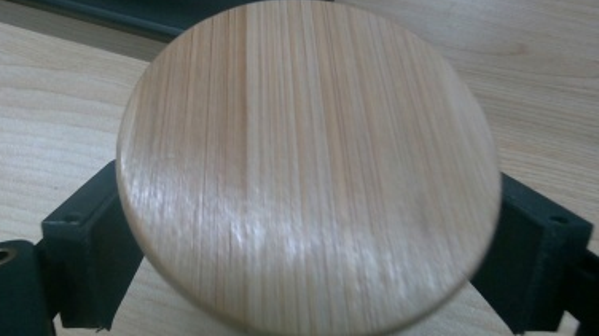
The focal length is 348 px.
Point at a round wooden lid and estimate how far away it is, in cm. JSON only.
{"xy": [306, 169], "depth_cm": 5.8}
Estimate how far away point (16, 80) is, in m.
0.169
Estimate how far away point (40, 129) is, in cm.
15.7
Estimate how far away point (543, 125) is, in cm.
16.6
